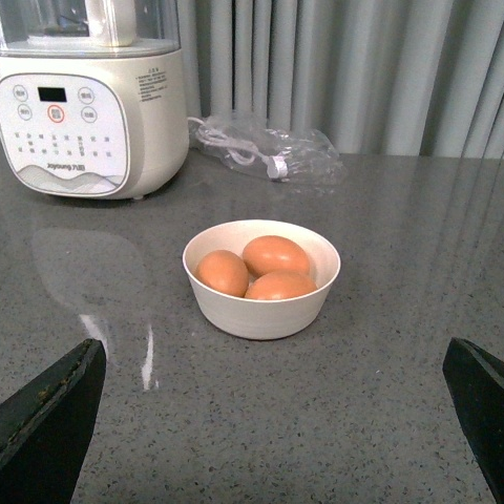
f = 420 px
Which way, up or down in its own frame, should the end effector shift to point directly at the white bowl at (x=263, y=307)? down
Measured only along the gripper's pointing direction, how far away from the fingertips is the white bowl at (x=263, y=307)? 148mm
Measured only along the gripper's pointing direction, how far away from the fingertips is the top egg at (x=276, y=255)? 221mm
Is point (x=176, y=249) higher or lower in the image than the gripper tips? higher
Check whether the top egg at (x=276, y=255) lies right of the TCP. yes
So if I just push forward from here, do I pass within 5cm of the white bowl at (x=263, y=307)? no
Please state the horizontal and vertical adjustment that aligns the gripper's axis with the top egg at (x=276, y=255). 27mm right and 100mm down
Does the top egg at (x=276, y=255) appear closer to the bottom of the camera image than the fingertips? no
